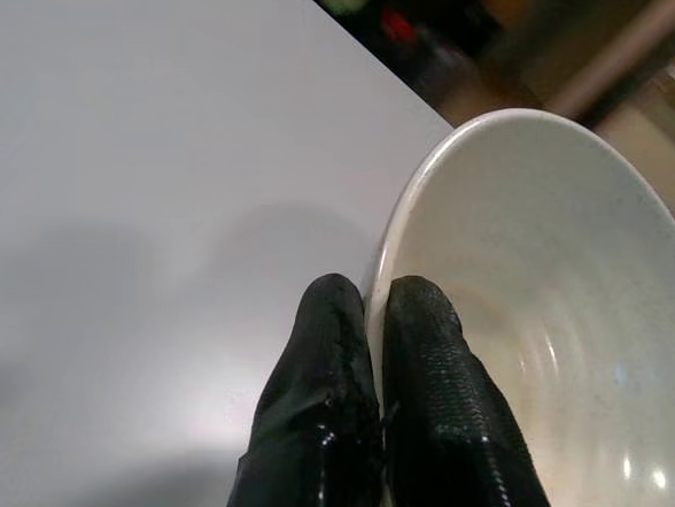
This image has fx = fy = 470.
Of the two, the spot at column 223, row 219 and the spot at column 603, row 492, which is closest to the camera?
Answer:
spot at column 603, row 492
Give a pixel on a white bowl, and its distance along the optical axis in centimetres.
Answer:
column 542, row 328, 17 centimetres
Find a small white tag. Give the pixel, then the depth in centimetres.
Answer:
not visible
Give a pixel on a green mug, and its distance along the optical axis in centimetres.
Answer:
green mug not found
